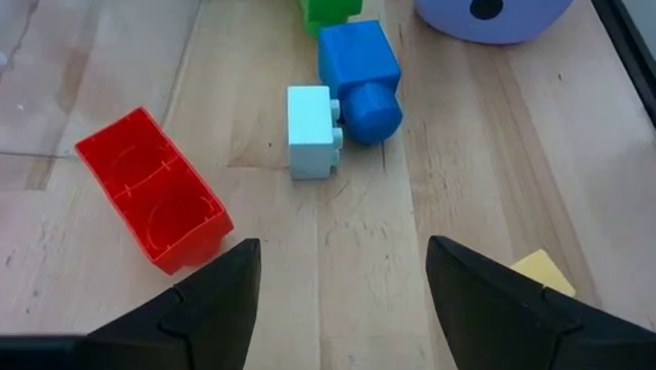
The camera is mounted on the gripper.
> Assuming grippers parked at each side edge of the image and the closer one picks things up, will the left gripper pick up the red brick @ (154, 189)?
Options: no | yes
yes
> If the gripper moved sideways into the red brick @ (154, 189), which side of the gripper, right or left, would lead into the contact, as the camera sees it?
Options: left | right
left
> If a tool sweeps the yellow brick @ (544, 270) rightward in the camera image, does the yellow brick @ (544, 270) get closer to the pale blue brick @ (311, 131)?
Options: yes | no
no
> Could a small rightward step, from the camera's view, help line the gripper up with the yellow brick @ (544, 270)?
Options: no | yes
yes
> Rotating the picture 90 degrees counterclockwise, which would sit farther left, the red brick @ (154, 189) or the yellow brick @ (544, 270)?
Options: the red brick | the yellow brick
the red brick
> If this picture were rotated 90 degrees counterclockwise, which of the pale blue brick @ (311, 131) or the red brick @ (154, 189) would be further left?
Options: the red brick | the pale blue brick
the pale blue brick
